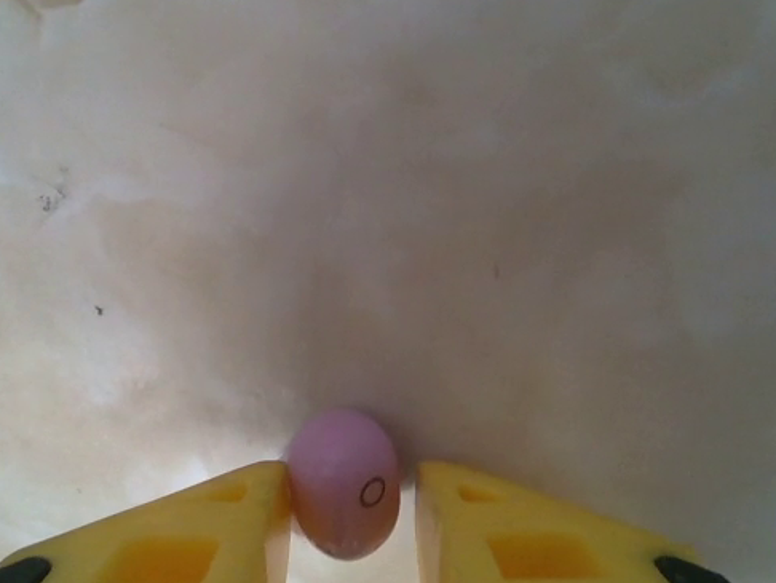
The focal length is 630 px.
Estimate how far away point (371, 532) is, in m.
0.09
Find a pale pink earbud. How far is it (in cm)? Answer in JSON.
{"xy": [345, 478], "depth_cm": 8.6}
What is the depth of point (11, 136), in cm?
10.2
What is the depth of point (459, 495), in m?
0.08
